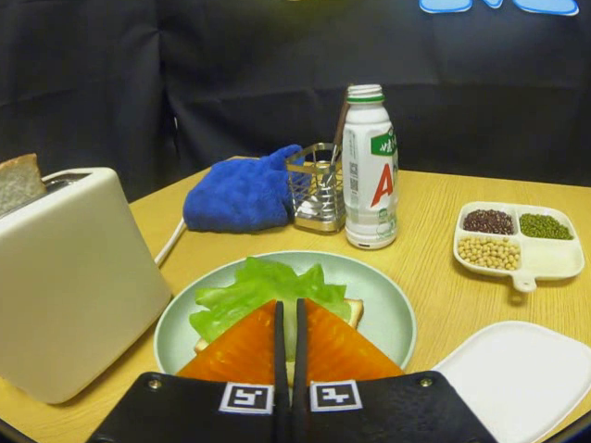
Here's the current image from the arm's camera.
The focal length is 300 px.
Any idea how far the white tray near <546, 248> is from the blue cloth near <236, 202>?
40.5 centimeters.
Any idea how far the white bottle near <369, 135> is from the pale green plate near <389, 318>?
19.5 centimeters.
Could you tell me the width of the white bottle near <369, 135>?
5.9 centimeters.
